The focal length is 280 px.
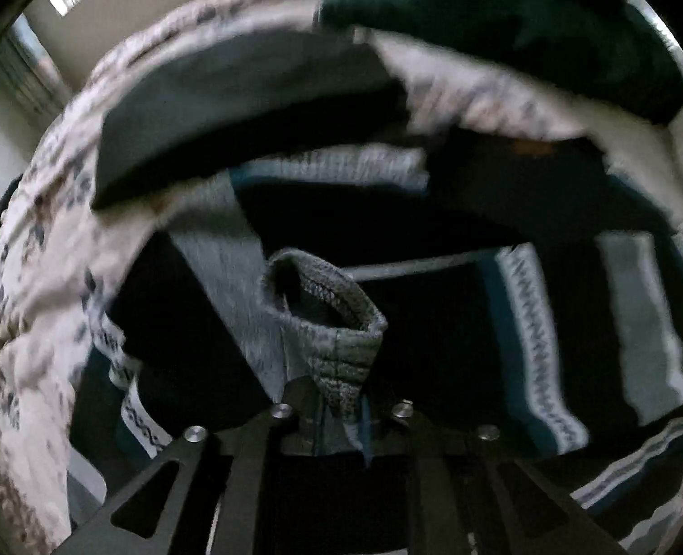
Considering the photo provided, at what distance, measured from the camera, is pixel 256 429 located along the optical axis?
0.070 meters

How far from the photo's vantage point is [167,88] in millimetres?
153

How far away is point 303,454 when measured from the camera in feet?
0.217

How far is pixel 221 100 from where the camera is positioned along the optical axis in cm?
15.9

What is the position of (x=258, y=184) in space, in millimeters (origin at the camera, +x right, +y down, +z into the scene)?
(-51, -57, 158)

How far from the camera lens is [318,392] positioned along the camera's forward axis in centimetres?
9.5

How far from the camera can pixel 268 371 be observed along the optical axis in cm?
13.4

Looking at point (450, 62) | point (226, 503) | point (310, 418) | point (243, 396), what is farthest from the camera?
point (450, 62)

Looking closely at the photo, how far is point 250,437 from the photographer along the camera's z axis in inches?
2.61

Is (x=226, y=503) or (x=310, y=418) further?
(x=310, y=418)

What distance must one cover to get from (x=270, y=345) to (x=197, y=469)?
0.088 m

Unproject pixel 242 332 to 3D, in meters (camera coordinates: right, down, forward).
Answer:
(-0.053, 0.029, 0.141)

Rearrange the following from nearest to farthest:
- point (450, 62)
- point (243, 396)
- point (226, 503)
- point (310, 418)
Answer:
point (226, 503) < point (310, 418) < point (243, 396) < point (450, 62)

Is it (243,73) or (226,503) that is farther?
(243,73)

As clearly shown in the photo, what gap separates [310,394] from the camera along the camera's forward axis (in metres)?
0.094

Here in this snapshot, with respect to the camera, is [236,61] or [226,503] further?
[236,61]

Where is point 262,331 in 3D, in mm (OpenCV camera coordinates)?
(-42, 28, 140)

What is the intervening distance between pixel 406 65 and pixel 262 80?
0.118 metres

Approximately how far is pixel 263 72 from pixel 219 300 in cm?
16.5

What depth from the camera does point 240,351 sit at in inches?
5.42

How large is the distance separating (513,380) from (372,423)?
0.100 metres

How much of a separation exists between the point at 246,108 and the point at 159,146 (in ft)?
0.243

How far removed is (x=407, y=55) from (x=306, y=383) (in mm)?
262
